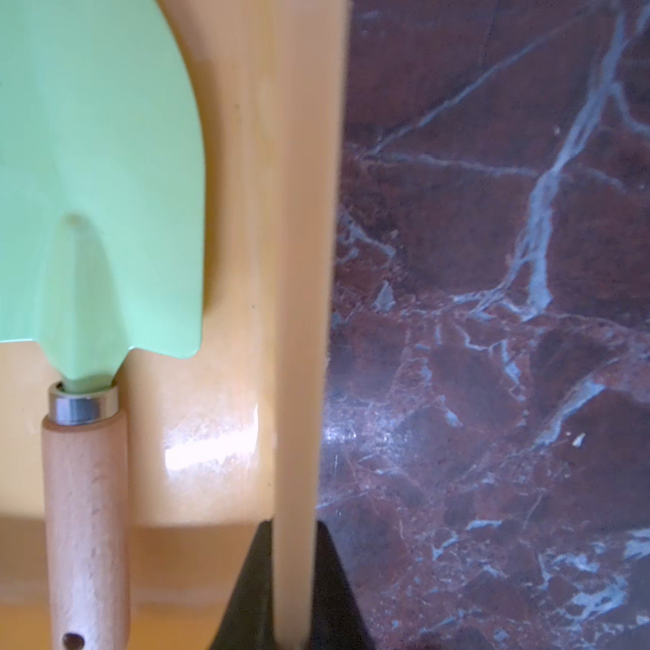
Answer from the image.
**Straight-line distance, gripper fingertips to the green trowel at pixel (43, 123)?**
Approximately 110 millimetres

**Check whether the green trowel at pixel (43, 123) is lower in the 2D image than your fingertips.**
No

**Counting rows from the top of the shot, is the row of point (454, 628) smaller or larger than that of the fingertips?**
Larger

